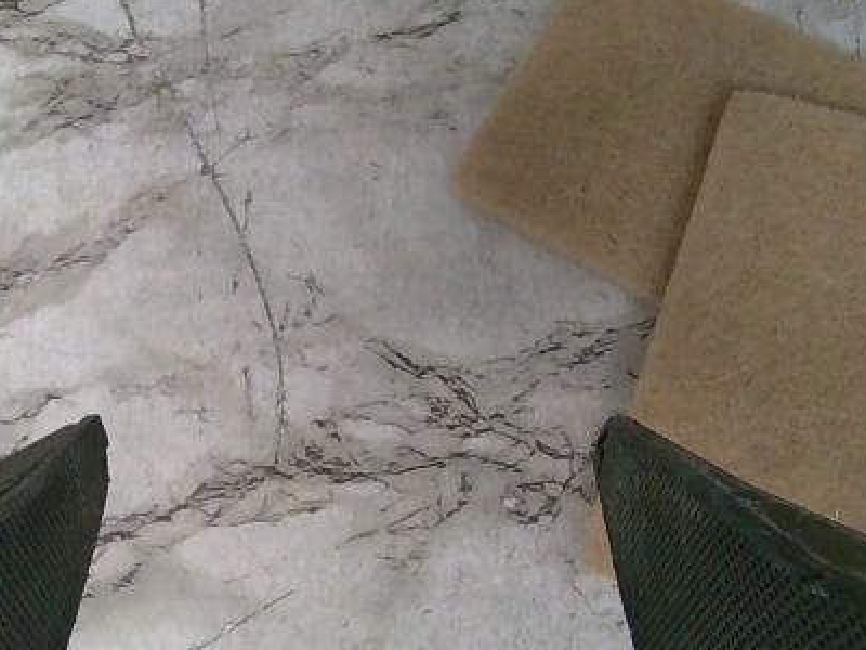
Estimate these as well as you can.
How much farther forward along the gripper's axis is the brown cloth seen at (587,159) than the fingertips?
Close to 131 mm.
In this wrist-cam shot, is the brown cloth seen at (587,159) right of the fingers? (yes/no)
Yes
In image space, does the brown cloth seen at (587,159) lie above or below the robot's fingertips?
The brown cloth seen at (587,159) appears above the robot's fingertips in the image.
